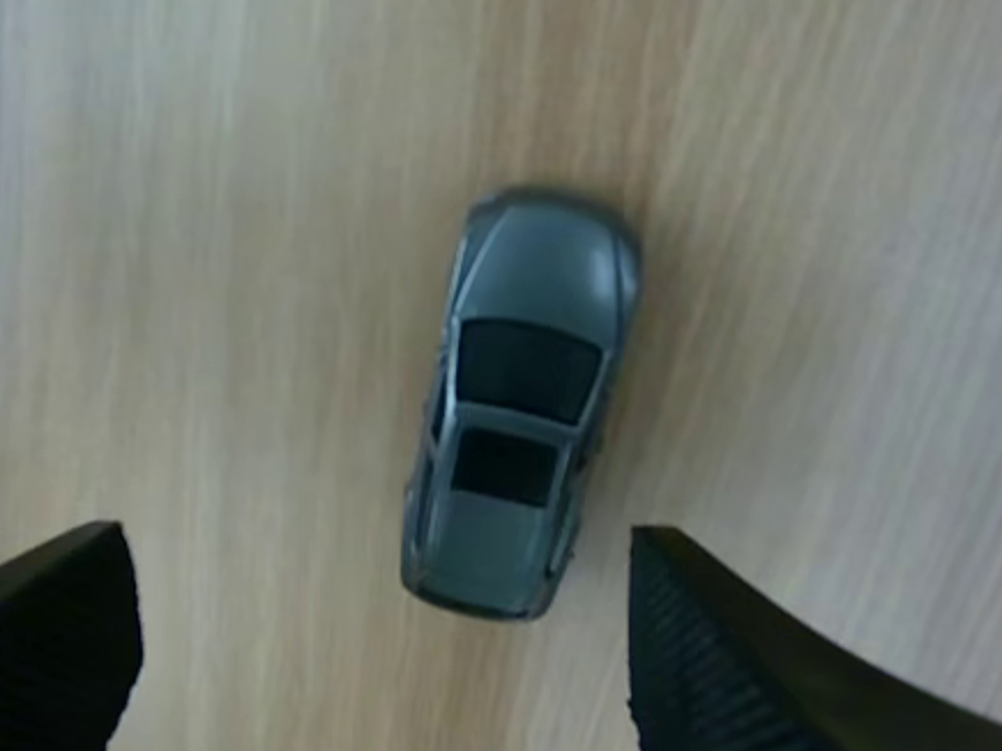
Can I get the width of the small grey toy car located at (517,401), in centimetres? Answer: I'd estimate 2.4 cm.
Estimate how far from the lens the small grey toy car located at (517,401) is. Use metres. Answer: 0.124 m.
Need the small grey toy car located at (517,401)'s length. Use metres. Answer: Somewhere around 0.064 m.
